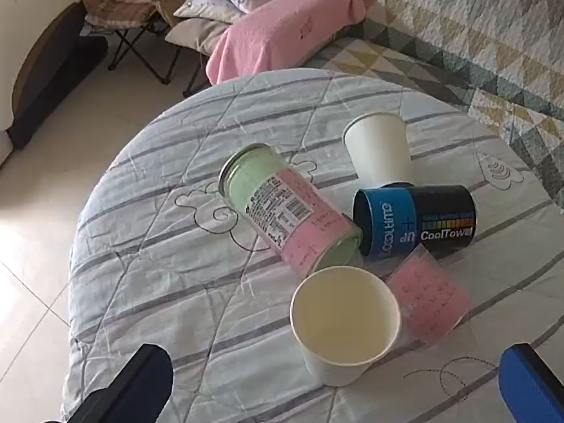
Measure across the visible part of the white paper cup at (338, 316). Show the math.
Physical size ≈ 7.3 cm
Edge pixels: (305, 279), (376, 360)
Apparent size = √((376 − 305)² + (360 − 279)²) = 108 px
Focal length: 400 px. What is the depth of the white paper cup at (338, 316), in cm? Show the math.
Distance = focal length × physical size / apparent size = 400 × 7.3 / 108 = 27.0 cm
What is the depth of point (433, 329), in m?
0.304
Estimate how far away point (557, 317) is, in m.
0.365
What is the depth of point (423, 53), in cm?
127.0
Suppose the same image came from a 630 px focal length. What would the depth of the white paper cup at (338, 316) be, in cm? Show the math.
Distance = focal length × physical size / apparent size = 630 × 7.3 / 108 = 42.6 cm
